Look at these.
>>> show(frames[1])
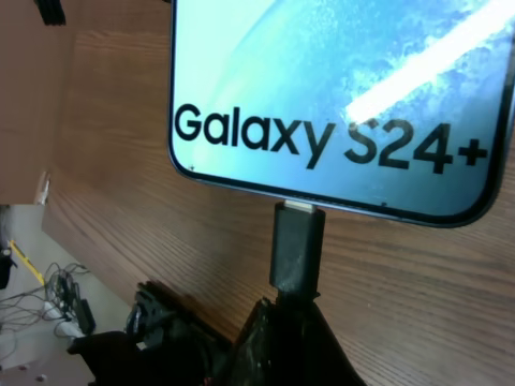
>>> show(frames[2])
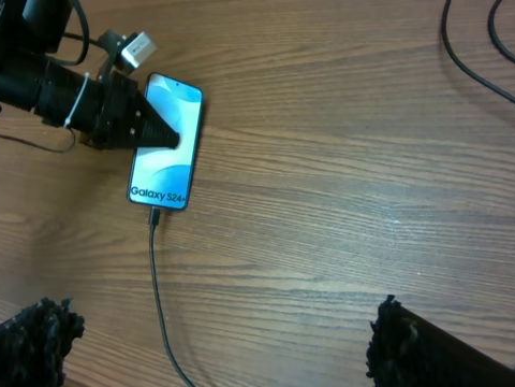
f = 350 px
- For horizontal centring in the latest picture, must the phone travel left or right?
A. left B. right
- B
